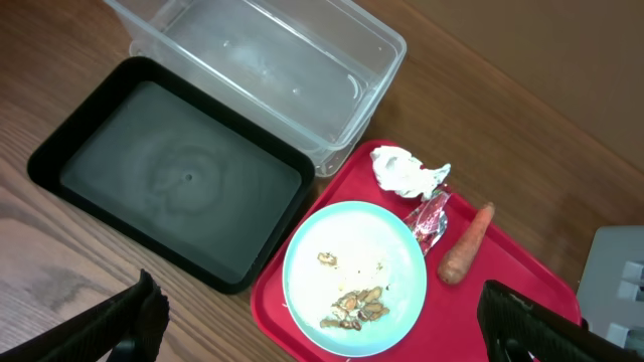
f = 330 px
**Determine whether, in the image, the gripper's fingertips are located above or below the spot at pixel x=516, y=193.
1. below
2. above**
1

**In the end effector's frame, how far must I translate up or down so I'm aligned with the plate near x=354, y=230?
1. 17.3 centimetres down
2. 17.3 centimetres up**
1

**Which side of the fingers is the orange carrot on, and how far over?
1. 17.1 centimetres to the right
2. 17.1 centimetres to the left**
1

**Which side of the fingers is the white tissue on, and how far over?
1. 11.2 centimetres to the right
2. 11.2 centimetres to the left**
1

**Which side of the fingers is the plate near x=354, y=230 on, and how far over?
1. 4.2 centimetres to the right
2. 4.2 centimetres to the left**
1

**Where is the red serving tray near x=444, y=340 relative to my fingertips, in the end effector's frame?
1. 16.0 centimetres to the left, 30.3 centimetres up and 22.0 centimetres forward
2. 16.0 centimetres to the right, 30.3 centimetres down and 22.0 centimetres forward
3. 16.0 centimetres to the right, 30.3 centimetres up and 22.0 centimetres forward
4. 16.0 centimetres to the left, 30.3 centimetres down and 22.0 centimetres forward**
2

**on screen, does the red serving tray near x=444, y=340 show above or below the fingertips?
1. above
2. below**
2

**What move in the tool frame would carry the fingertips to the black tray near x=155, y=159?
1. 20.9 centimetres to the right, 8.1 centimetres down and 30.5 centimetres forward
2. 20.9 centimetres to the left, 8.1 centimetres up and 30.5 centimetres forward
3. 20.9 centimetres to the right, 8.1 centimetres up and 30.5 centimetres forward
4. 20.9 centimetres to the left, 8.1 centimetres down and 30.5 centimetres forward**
4

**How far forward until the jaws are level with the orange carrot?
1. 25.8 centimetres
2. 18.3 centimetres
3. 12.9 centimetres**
1

